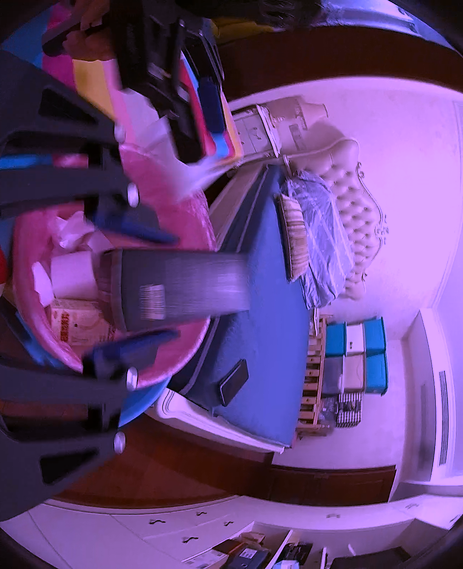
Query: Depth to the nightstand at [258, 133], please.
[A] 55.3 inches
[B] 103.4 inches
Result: [A] 55.3 inches
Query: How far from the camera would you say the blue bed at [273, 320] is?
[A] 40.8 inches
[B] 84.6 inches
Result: [A] 40.8 inches
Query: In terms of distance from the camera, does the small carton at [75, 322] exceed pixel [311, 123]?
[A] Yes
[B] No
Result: [B] No
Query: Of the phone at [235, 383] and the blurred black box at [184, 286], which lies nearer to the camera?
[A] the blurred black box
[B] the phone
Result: [A] the blurred black box
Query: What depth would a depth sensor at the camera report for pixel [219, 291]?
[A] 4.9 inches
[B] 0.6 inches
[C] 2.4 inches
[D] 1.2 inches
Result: [A] 4.9 inches
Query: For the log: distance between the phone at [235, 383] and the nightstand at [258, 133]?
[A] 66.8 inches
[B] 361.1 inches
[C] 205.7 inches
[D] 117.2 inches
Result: [A] 66.8 inches
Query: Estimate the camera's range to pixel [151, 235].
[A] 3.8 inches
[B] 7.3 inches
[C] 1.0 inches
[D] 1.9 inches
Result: [A] 3.8 inches
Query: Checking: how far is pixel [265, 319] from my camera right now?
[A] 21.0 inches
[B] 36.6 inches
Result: [B] 36.6 inches
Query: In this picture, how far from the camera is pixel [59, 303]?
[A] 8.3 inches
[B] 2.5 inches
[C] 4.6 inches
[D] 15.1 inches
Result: [A] 8.3 inches
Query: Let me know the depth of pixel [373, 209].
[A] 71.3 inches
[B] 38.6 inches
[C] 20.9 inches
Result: [A] 71.3 inches
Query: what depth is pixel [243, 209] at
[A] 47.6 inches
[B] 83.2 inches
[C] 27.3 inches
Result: [A] 47.6 inches
